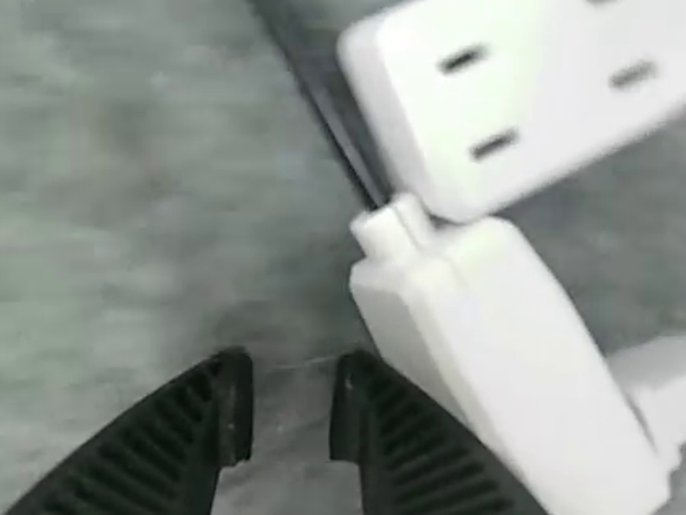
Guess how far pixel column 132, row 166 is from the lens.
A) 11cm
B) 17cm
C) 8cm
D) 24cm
A) 11cm
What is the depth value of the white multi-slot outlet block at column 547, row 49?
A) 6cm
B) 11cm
B) 11cm
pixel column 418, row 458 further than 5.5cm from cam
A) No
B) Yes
B) Yes
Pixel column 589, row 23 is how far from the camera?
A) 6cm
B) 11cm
B) 11cm
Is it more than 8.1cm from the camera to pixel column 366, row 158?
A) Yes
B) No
A) Yes
